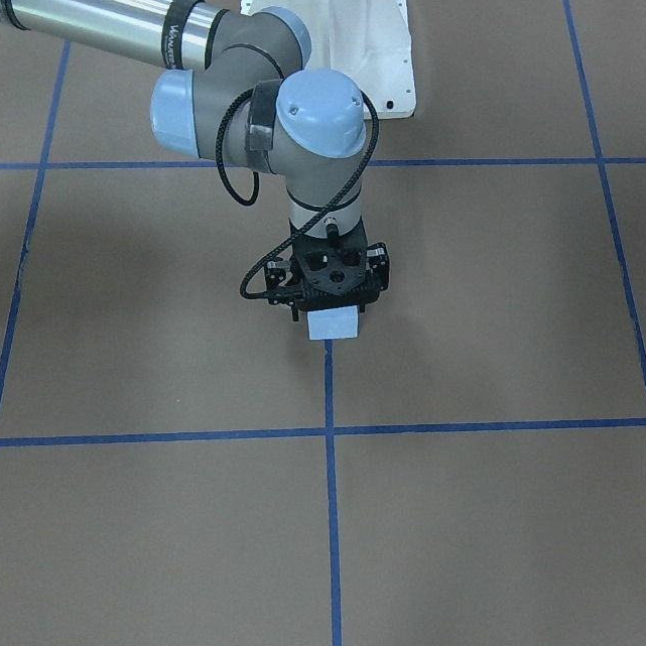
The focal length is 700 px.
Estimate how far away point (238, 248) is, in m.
0.932
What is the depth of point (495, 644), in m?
0.747
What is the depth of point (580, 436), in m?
0.846
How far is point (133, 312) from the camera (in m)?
0.886
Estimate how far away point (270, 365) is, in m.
0.867
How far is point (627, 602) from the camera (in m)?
0.767
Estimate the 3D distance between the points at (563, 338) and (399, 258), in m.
0.240
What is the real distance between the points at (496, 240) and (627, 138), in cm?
27.9
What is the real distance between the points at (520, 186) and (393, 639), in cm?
63.0
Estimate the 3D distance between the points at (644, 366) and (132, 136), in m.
0.776
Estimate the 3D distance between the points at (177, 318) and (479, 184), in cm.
45.9
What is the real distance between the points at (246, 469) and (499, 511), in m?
0.298
